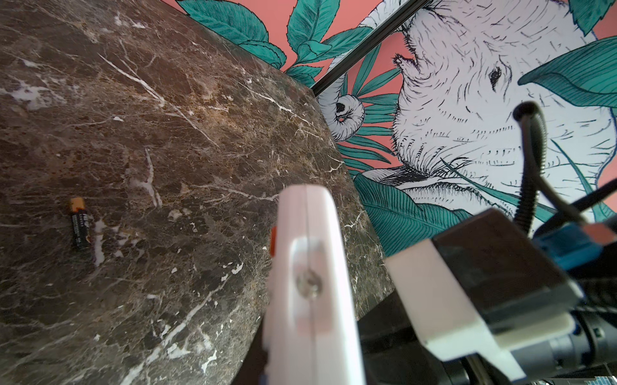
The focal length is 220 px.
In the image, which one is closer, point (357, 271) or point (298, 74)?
point (357, 271)

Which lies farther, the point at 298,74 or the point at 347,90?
the point at 347,90

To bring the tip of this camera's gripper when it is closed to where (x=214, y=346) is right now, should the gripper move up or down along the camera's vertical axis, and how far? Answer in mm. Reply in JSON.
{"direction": "down", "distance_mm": 111}

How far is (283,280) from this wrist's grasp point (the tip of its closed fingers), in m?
0.04

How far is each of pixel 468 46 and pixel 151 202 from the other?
0.86m

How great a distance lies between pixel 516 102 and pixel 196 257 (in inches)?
32.55

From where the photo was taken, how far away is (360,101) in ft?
2.67

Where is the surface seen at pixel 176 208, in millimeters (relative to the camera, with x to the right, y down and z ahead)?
(-152, 26, 261)

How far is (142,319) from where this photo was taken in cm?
19.8

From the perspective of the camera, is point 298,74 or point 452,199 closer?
point 452,199

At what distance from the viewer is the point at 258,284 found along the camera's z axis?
305 millimetres

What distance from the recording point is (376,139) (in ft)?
2.59

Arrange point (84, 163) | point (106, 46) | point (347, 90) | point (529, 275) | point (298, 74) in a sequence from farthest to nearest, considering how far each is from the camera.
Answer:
point (347, 90), point (298, 74), point (106, 46), point (84, 163), point (529, 275)

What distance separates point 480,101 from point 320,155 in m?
0.48

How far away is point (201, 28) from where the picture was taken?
449 mm

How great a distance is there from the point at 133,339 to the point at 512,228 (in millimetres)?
270

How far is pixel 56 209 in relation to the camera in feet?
0.60

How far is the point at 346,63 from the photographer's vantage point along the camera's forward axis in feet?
2.66

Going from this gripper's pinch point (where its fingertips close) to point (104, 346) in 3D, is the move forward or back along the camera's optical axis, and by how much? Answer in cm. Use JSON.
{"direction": "forward", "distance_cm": 8.0}

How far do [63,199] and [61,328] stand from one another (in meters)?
0.10

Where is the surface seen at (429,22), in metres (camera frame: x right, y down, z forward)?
(0.404, -0.483, 0.682)

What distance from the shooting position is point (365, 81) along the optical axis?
0.80 meters

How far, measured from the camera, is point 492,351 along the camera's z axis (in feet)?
0.23

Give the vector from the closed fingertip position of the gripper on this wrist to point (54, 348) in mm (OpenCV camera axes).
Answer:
(-177, 59, 62)

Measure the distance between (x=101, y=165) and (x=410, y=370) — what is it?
29.3cm

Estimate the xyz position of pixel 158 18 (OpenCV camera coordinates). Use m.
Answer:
(-0.243, -0.266, 0.367)

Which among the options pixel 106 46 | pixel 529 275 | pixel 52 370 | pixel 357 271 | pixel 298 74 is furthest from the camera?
pixel 298 74
